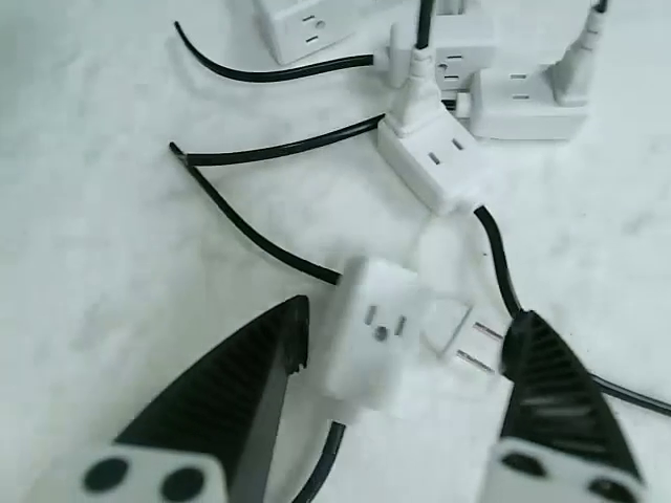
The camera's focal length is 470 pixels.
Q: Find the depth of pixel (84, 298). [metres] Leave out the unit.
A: 0.201
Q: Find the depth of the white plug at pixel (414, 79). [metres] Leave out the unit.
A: 0.178
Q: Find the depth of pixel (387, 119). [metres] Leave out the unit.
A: 0.202
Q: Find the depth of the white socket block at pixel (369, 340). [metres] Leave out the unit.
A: 0.162
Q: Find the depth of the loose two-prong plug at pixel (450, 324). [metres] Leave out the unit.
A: 0.179
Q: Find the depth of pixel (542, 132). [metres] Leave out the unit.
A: 0.210
